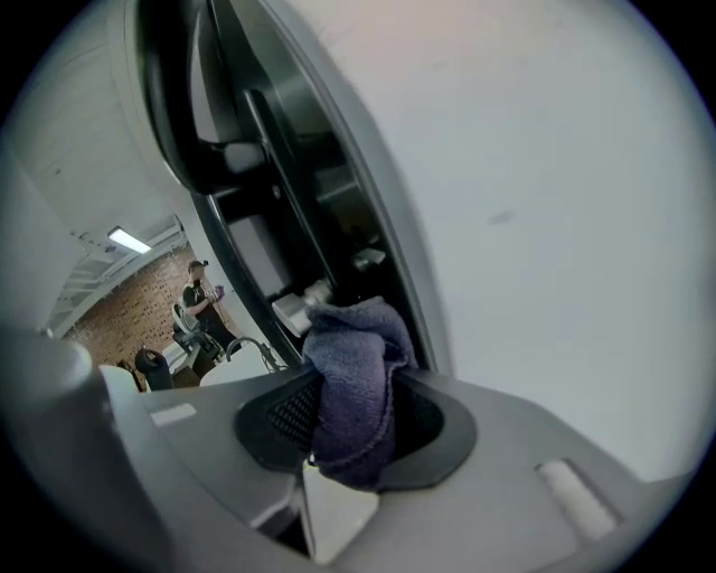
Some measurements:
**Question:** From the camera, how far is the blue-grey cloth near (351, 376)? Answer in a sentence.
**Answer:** Relative to the camera, the blue-grey cloth near (351, 376) sits at a depth of 8.0 centimeters.

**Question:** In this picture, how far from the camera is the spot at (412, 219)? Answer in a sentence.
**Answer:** Seen from the camera, the spot at (412, 219) lies at a depth of 6.2 centimeters.

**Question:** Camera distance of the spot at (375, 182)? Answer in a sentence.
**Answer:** In camera coordinates, the spot at (375, 182) has a depth of 5.8 centimeters.

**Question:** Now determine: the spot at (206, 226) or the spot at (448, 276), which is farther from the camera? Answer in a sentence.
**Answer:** Of the spot at (206, 226) and the spot at (448, 276), the camera is farther from the spot at (206, 226).

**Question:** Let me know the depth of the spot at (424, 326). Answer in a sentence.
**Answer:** From where the picture was taken, the spot at (424, 326) is about 7.8 centimeters away.

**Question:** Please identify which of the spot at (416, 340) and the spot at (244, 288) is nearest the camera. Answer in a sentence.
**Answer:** Looking at the spot at (416, 340) and the spot at (244, 288), the camera sits closer to the spot at (416, 340).

